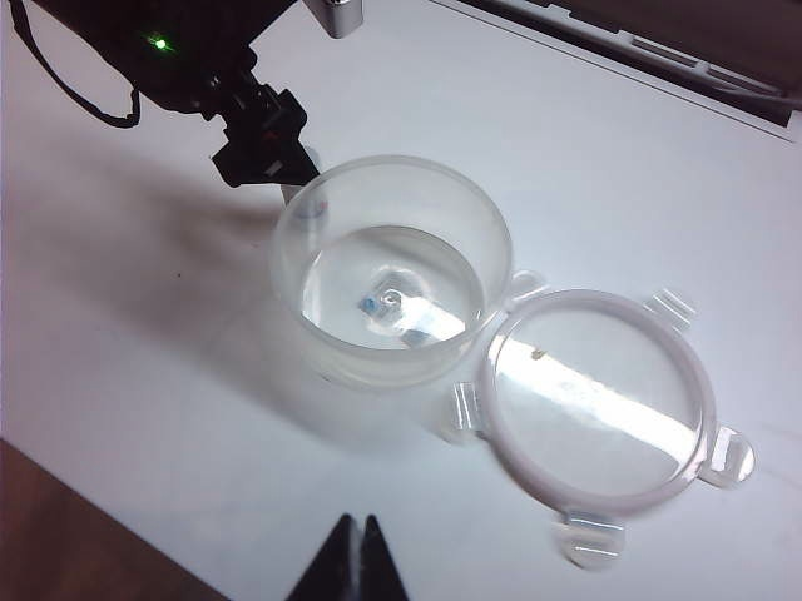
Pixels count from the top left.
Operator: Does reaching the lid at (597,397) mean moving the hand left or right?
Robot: right
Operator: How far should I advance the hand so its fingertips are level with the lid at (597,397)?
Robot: 24.2 cm
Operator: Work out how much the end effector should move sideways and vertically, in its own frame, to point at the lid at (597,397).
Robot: right 13.5 cm; down 18.3 cm
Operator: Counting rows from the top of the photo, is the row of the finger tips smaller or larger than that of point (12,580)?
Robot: smaller
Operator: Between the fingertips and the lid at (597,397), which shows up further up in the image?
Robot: the lid at (597,397)
